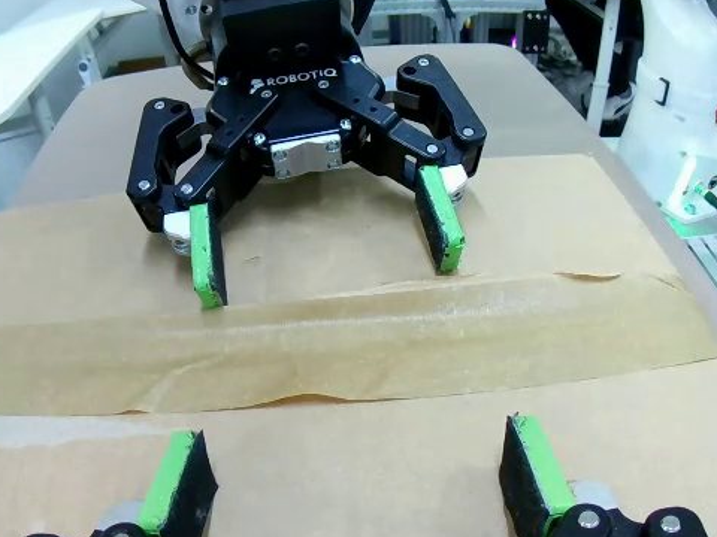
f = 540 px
From this vantage point, how far off is the surface at (114, 82)? Report lengths in centimeters. 65 cm
From this vantage point, how far off is the surface at (239, 379)? Report lengths in centimeters. 18 cm
From this vantage point, how far off is the surface at (459, 484)? Report lengths in centimeters. 15 cm
From this vantage point, how far off is the surface at (418, 35)? Report lengths in centimeters. 198 cm
